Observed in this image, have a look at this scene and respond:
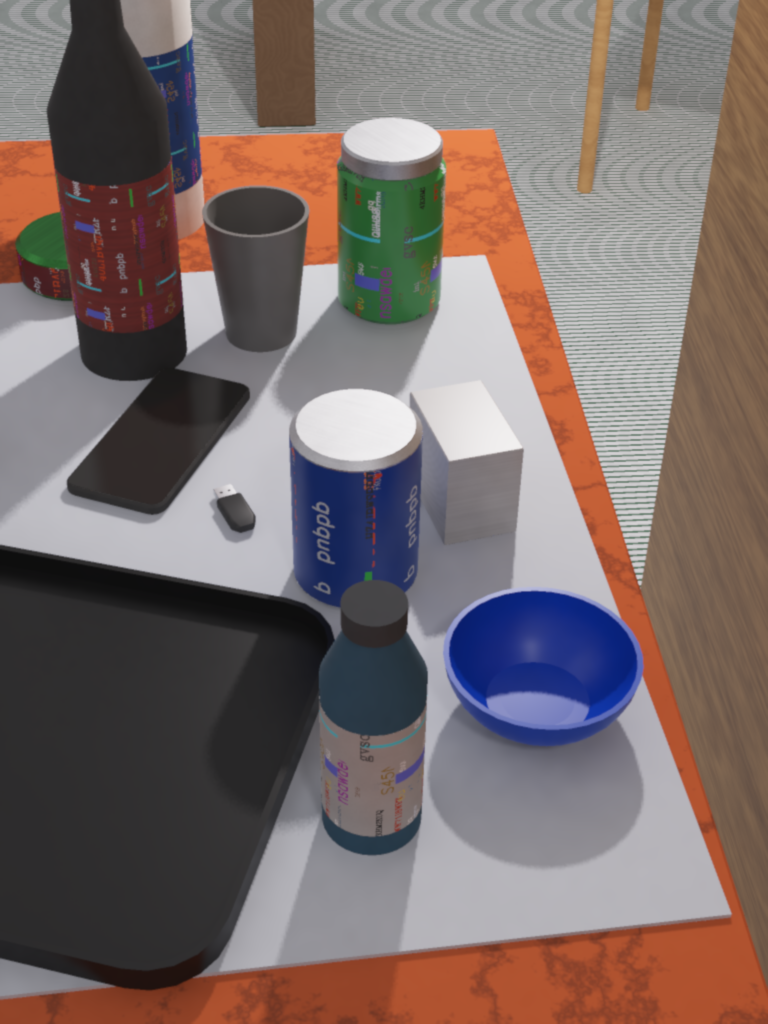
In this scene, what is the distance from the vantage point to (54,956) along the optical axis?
0.670 m

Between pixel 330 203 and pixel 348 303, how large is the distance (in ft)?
0.601

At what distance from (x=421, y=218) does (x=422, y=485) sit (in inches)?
8.67

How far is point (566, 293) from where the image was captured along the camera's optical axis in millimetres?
2428

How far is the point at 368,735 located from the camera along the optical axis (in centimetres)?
67.5

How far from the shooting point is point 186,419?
3.255 feet

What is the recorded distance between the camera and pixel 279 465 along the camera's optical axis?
0.969 m

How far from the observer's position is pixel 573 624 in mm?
826

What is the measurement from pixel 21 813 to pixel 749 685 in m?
0.812

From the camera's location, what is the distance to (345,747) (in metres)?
0.685

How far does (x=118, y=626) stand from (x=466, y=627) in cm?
19.9

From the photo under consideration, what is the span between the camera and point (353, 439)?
2.653 ft

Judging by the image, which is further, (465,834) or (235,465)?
(235,465)

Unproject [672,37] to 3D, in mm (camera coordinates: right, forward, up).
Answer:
(630, 3253, 1037)

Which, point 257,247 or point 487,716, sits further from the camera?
point 257,247

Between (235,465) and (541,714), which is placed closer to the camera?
(541,714)

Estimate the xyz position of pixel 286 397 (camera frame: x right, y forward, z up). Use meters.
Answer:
(-0.067, 1.027, 0.079)

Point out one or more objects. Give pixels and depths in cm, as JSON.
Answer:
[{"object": "bowl", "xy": [542, 665], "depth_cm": 82.7}, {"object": "plug", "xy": [234, 509], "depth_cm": 92.0}]
